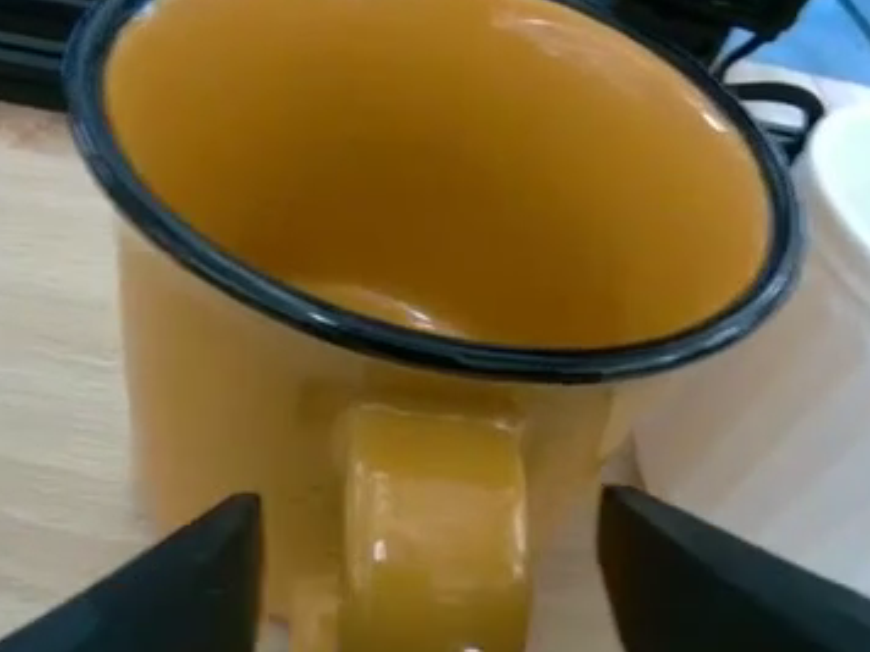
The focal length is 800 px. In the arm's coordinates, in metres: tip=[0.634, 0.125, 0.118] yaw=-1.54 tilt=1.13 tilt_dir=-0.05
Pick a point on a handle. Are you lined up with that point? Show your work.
Handle: at (409, 626)
Where the gripper would land if lowered vertically: (428, 525)
Error right in the picture ~ -0.006 m
Error up in the picture ~ -0.021 m
Picture right, in the arm's axes = (cos(yaw), sin(yaw)) = (cos(-1.54), sin(-1.54)) = (0.031, -1.000)
Picture up, in the arm's axes = (-sin(yaw), cos(yaw)) = (1.000, 0.031)
Move = error right * picture right + error up * picture up = -0.006 * (0.031, -1.000) + (-0.021) * (1.000, 0.031) = (-0.021, 0.005) m
New position = tip + move = (0.634, 0.125) + (-0.021, 0.005) = (0.613, 0.130) m
Length of the move = sqrt((-0.021)**2 + 0.005**2) = 0.022 m
Lined up (within 0.02 m)? 0.022 >= 0.02, so no
